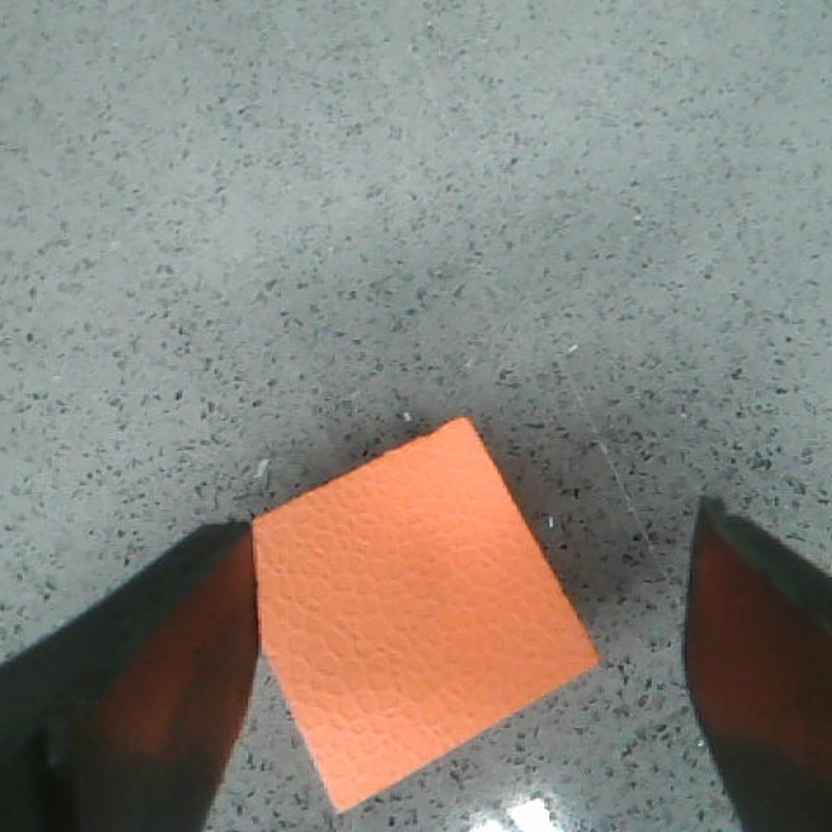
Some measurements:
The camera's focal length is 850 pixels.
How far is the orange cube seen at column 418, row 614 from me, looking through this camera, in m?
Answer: 0.174
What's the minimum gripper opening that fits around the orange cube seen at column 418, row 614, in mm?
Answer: 58
